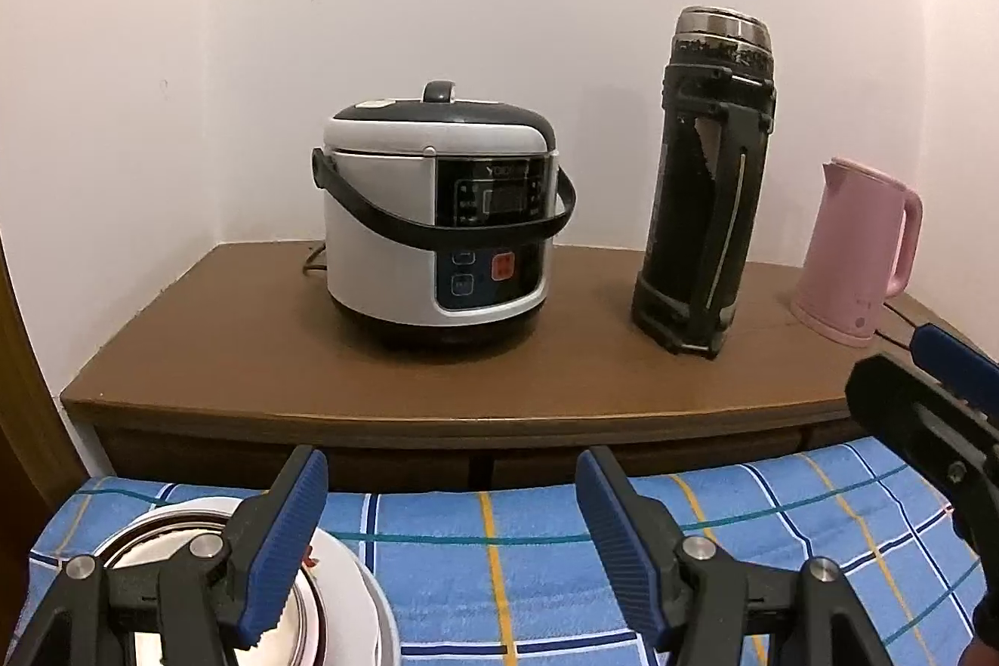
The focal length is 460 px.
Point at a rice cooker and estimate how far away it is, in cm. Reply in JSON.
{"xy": [442, 198], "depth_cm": 32.0}
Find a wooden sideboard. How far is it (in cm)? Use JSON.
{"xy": [240, 365], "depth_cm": 37.2}
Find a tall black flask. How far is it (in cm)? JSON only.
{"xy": [718, 89], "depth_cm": 30.2}
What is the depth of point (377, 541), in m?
0.278
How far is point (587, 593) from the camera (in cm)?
24.4
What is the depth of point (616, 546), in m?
0.090
